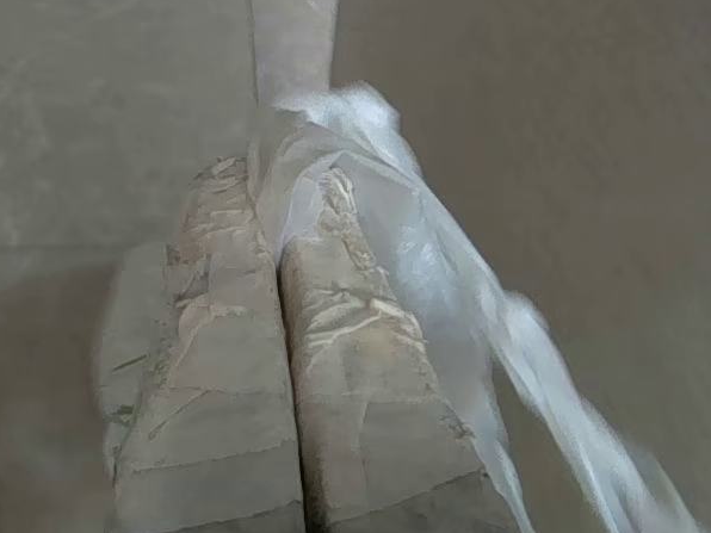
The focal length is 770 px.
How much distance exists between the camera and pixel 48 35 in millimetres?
1201

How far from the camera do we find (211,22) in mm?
1265

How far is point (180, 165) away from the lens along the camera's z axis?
104.2 centimetres

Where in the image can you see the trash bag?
(389,212)

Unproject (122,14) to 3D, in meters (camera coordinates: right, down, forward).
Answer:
(-0.399, -0.432, 1.258)

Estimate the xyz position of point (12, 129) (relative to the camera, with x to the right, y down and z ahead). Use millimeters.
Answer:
(-501, -200, 1052)

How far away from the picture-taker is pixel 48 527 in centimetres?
71.8

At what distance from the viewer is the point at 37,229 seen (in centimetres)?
94.2

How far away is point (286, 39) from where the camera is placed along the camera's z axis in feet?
4.110

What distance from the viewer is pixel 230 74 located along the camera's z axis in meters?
1.180

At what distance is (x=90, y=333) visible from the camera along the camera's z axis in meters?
0.858
